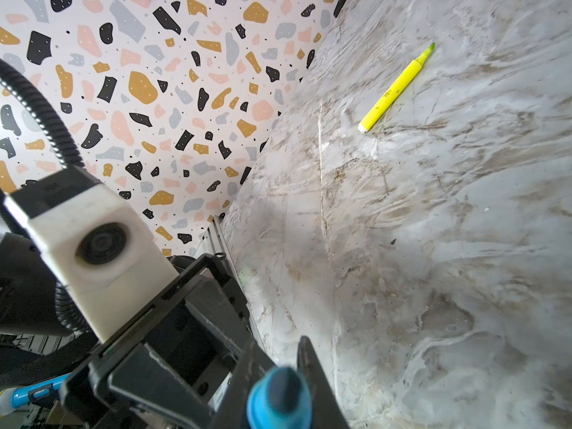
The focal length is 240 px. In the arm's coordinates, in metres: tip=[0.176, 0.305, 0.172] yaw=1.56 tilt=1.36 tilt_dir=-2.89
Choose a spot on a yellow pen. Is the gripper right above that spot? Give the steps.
Yellow pen: pixel (415, 66)
Going straight down, the gripper lands at: (444, 396)
Gap right in the picture ≈ 0.119 m, after correcting for the viewing angle (in raw pixels, the point is left of the landing spot)
Gap up in the picture ≈ 0.303 m
Picture right, in the arm's axes = (cos(yaw), sin(yaw)) = (cos(1.56), sin(1.56)) = (0.011, 1.000)
Picture up, in the arm's axes = (-sin(yaw), cos(yaw)) = (-1.000, 0.011)
Move = gap right × picture right + gap up × picture up = 0.119 × (0.011, 1.000) + 0.303 × (-1.000, 0.011) = (-0.302, 0.122) m
New position = tip + move = (0.176, 0.305) + (-0.302, 0.122) = (-0.126, 0.427) m
Length of the move = √((-0.302)² + 0.122²) = 0.326 m
Lined up (within 0.02 m)? 0.326 ≥ 0.02, so no
